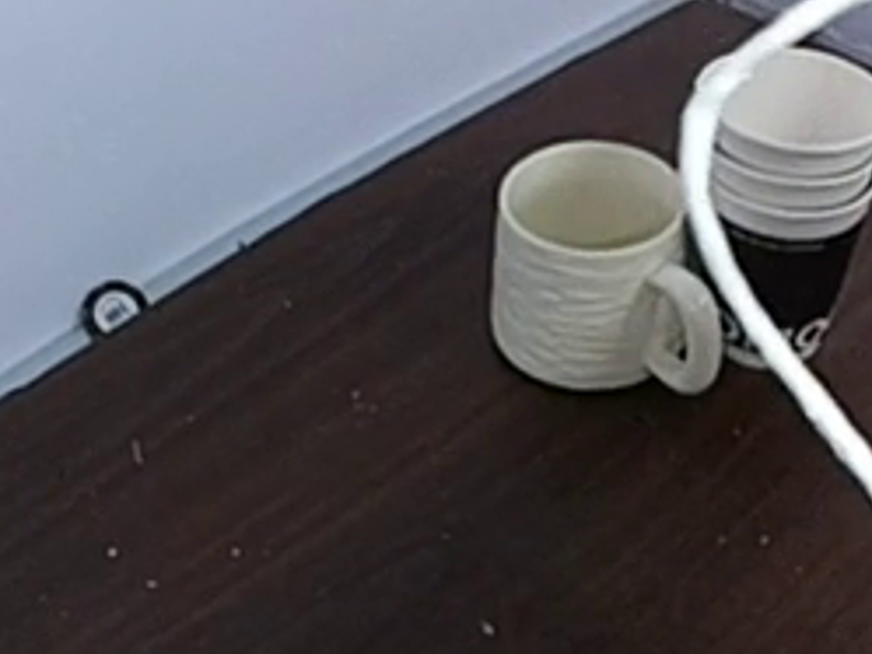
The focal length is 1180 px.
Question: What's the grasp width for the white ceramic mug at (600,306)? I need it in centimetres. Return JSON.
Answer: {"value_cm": 8.8}

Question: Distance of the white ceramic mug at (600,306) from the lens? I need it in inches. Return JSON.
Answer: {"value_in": 21.0}

